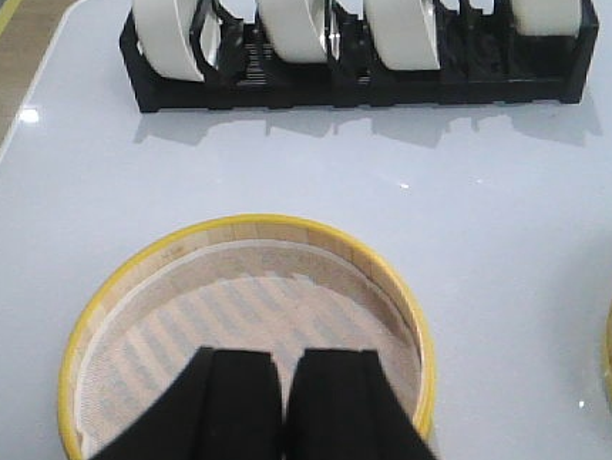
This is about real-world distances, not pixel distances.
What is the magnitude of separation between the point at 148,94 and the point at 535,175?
34.9 cm

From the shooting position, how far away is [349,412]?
0.312 feet

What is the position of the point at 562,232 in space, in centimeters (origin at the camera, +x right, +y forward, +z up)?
(19.1, 52.6, -0.2)

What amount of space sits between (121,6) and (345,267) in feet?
1.536

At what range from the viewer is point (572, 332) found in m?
0.469

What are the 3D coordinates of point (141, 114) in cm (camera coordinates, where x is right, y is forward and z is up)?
(-15.5, 65.5, 10.9)

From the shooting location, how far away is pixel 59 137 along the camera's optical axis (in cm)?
64.2

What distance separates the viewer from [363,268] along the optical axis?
1.527 feet

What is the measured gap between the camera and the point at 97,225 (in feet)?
1.861

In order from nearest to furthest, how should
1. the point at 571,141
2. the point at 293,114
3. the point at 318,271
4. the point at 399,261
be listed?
1. the point at 318,271
2. the point at 399,261
3. the point at 571,141
4. the point at 293,114

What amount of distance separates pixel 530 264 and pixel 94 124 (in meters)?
0.405

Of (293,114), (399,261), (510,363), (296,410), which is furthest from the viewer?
(293,114)

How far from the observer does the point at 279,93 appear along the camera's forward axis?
636 mm

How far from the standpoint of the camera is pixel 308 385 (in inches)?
4.01

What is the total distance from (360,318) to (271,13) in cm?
28.5

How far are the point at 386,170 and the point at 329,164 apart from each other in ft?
0.159

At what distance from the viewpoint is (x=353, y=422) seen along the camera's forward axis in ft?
0.304

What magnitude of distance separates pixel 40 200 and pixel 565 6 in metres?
0.460

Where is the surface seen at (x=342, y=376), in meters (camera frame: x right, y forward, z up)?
(0.005, 0.105, -0.022)

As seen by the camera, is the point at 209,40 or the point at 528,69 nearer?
the point at 528,69

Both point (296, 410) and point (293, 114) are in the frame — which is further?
point (293, 114)

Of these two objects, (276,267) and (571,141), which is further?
(571,141)

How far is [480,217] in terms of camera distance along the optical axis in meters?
0.542
